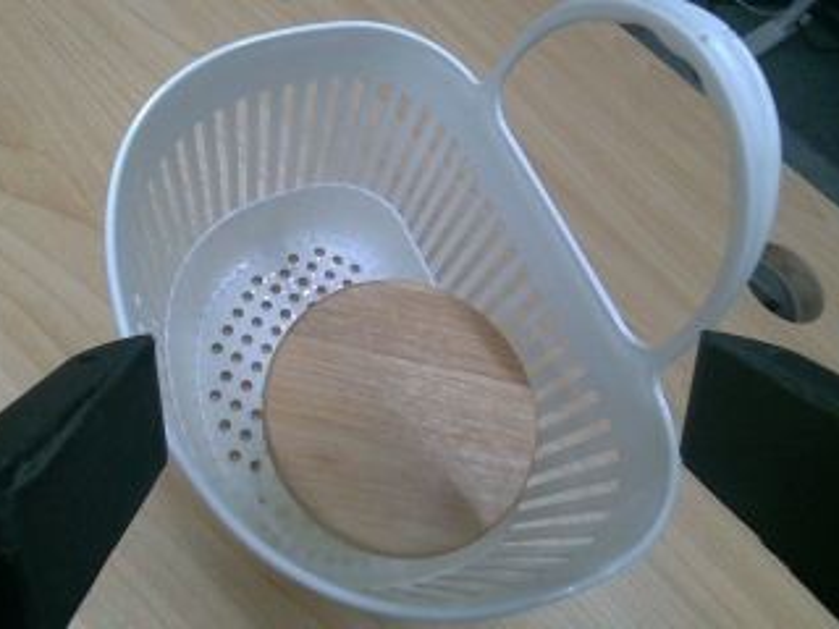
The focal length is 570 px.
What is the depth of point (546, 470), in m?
0.17
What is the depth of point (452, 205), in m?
0.19
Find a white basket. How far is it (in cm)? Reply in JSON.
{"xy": [321, 166], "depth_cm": 21.8}
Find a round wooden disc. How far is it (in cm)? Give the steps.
Location: (399, 394)
Endpoints: (399, 284), (399, 554)
Span in the image = 554 - 284 = 270 px
Actual span ≈ 6.5 cm
Depth = focal length · actual span / span in the image = 570 · 6.5 / 270 = 13.7 cm
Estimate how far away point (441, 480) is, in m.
0.13
